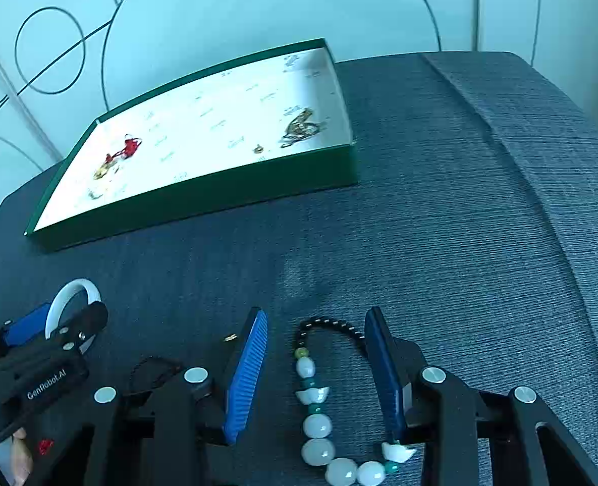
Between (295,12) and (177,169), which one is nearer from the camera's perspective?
(177,169)

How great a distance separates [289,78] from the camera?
12.38 inches

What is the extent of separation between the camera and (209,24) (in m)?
0.31

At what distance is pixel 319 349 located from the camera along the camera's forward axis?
0.15 meters

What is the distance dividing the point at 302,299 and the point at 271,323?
0.02 metres

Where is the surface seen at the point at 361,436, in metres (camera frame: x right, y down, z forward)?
(0.027, 0.086, 0.117)

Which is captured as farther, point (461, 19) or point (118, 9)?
point (461, 19)

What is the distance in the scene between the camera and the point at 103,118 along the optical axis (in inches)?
13.76

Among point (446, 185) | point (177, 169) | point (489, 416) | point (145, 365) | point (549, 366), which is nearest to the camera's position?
point (489, 416)

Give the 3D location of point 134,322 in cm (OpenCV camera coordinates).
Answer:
(-10.9, 5.2, 18.0)

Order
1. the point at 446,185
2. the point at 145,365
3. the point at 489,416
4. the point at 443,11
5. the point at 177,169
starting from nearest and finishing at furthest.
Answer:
the point at 489,416, the point at 145,365, the point at 446,185, the point at 177,169, the point at 443,11

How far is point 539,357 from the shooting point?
11.3 centimetres

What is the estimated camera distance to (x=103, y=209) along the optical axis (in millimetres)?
207

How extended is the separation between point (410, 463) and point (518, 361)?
0.234ft

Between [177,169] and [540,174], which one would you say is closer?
[540,174]

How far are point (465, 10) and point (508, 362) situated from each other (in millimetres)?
428

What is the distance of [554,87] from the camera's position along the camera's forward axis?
0.23m

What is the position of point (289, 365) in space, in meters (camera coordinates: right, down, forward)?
(-0.005, 0.060, 0.145)

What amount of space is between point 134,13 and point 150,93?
119 millimetres

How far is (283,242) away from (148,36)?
0.35m

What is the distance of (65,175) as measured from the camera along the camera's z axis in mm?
295

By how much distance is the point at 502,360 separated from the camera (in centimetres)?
11.9

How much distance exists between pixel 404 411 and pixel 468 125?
0.23 metres
